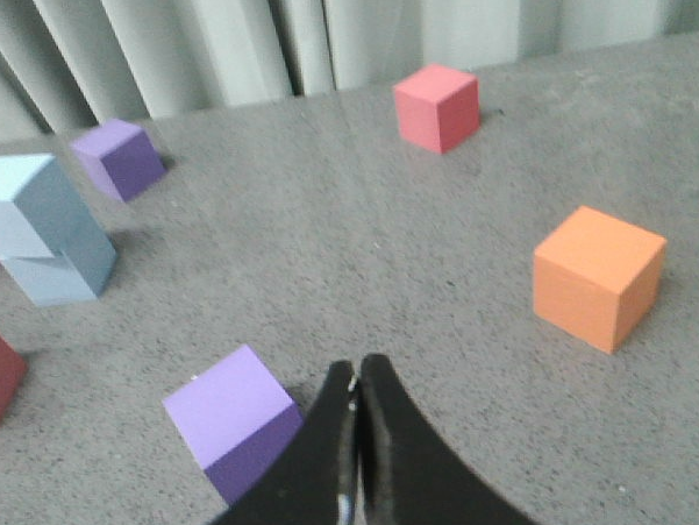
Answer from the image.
In this image, the depth of the spot at (691, 361) is roughly 37.3 cm.
Between the spot at (279, 50) and the spot at (587, 300), the one that lies farther from the camera is the spot at (279, 50).
Measured from the camera, the spot at (644, 467) is 33.2 cm away.
The distance between the lens and the spot at (326, 70) is 72.4 cm.
The spot at (691, 361) lies at a distance from the spot at (587, 300) of about 7.7 cm.
